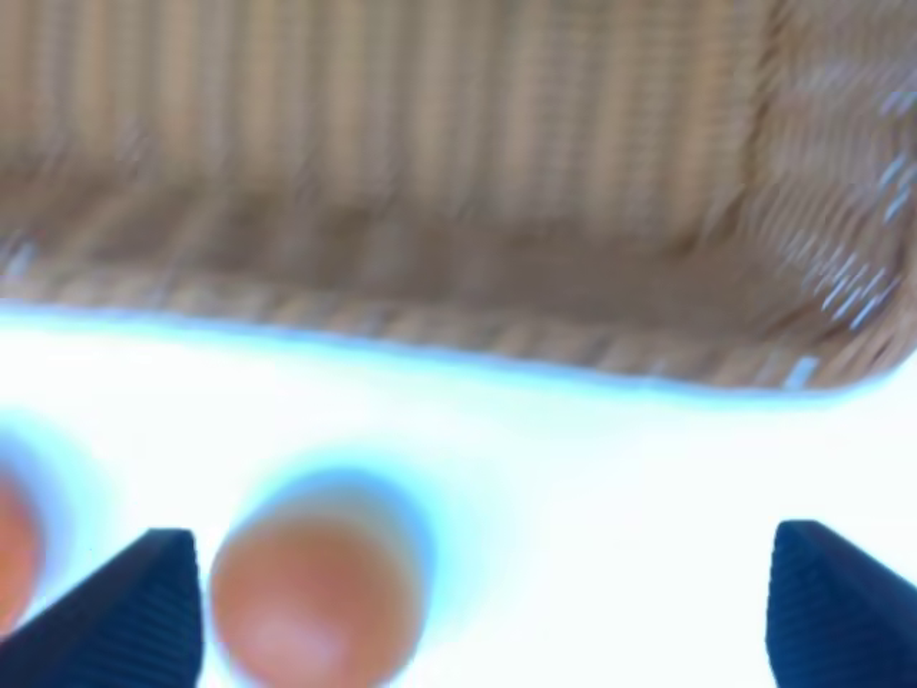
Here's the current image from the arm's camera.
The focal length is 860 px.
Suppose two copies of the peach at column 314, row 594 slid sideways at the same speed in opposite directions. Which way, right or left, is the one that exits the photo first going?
left
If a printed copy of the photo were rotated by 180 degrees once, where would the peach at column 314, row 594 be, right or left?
right
